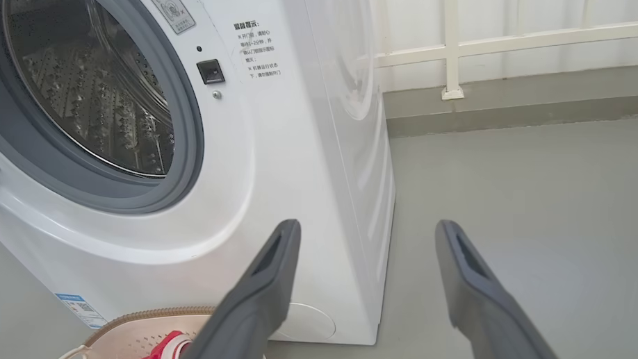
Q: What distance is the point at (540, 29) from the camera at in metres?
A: 0.913 m
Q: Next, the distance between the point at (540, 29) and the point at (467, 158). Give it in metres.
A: 0.459 m
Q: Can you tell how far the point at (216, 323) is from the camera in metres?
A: 0.068 m
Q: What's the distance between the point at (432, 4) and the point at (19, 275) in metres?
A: 1.332 m
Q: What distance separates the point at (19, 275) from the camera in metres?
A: 0.928 m
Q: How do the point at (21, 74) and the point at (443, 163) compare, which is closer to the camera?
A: the point at (21, 74)
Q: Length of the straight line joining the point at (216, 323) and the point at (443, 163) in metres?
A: 0.900 m
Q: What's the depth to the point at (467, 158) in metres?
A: 0.882 m
